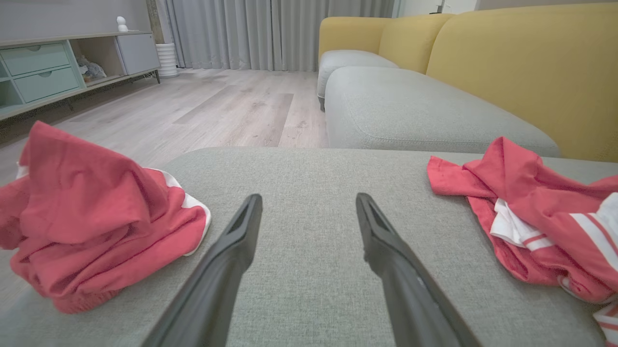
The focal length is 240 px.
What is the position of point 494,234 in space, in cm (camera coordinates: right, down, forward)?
(17.4, 4.9, 21.6)

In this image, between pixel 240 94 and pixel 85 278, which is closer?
pixel 85 278

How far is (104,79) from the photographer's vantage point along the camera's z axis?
6.232 ft

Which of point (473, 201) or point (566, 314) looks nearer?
point (566, 314)

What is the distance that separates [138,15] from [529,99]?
3491 mm

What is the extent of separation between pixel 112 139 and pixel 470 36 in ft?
6.32

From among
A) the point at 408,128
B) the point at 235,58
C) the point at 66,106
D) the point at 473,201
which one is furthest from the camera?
the point at 235,58

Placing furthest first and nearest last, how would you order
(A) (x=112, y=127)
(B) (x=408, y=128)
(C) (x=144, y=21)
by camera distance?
1. (C) (x=144, y=21)
2. (A) (x=112, y=127)
3. (B) (x=408, y=128)

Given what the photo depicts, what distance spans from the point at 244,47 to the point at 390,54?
2196 mm

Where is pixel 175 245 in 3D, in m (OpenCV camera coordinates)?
(-0.111, 0.052, 0.194)

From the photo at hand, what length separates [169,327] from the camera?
5.3 centimetres

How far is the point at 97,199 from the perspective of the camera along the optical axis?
0.16 meters

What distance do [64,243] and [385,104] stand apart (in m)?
0.73

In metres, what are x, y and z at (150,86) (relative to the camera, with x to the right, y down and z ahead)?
(-1.649, -1.003, 2.404)

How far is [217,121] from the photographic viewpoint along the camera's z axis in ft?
5.16

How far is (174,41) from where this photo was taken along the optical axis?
10.666 ft

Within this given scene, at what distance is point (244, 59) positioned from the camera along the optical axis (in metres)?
3.40

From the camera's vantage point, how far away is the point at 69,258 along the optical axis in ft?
0.49

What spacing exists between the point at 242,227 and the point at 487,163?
0.947ft

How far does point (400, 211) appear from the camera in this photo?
259 mm

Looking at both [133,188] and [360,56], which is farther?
[360,56]

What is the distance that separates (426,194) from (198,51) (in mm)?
3994

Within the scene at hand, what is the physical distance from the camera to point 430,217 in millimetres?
251
